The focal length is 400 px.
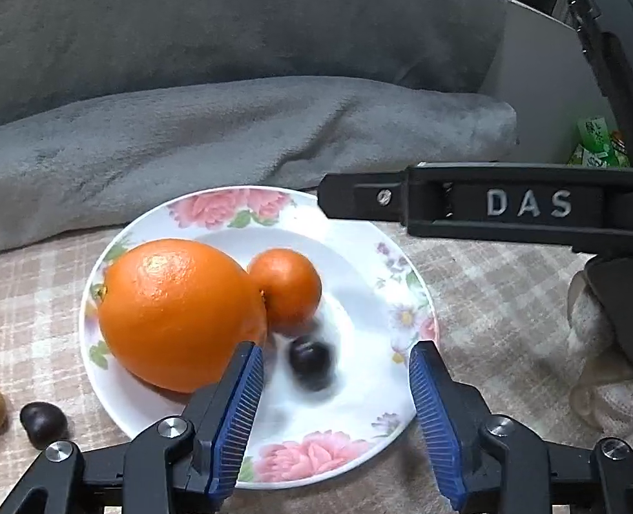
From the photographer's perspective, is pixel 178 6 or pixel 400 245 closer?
pixel 178 6

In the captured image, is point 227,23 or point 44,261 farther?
point 227,23

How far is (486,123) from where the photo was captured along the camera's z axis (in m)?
0.369

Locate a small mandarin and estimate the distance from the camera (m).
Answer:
[287, 290], 0.188 m

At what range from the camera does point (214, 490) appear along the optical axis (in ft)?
0.222

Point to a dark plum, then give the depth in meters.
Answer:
(309, 359), 0.182 meters

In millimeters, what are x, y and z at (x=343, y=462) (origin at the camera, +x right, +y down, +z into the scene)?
(10, 80, 141)

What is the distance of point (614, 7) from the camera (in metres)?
0.073

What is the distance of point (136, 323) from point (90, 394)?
0.241 ft

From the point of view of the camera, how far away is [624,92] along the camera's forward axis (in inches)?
3.20

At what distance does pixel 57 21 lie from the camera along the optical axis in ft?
0.596

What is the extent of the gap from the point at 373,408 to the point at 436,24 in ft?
1.089

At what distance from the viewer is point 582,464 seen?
0.059 m

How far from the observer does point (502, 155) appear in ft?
1.311

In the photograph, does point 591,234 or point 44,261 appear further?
point 44,261

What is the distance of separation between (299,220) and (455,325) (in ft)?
0.394

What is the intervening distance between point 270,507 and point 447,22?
40.1 centimetres

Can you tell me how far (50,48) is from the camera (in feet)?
0.628

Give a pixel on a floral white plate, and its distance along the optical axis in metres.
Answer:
[396,272], 0.226 metres

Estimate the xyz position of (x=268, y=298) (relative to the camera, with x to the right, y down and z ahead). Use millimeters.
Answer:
(-23, 20, 190)
